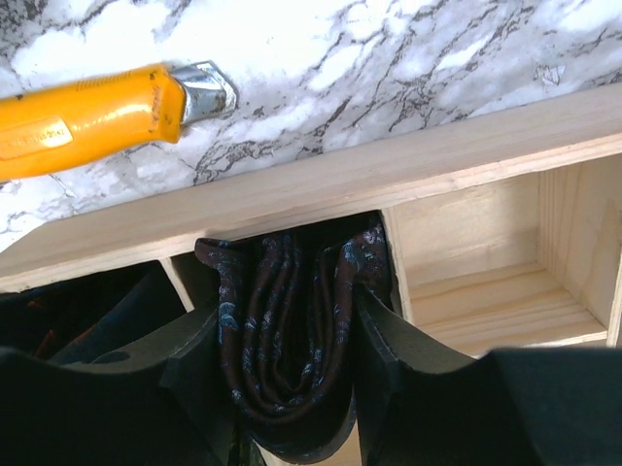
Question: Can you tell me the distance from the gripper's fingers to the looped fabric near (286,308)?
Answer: The separation between the fingertips and the looped fabric near (286,308) measures 1.2 inches.

